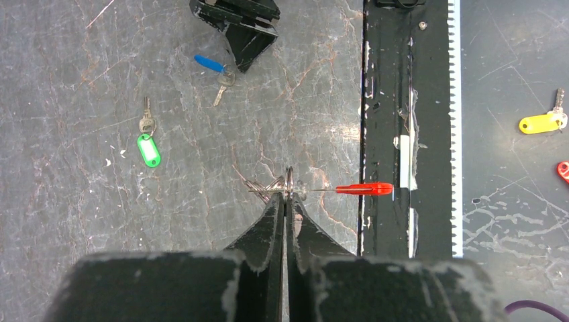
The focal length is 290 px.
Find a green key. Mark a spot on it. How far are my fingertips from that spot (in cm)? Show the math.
Where the fingertips would meet: at (285, 198), depth: about 14.9 cm
Green key: at (149, 151), depth: about 40.0 cm
Ahead = object depth - fingertip depth = 40.0 - 14.9 = 25.1 cm
Right of the fingertips: about -19.2 cm
Down from the fingertips: about -3.3 cm
Distance = sqrt(ahead^2 + right^2 + down^2) = sqrt(25.1^2 + (-19.2)^2 + (-3.3)^2) = 31.8 cm
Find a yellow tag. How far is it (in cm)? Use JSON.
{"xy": [540, 123], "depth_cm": 36.8}
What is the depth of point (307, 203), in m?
0.383
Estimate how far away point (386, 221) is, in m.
0.374
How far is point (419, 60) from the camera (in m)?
0.393
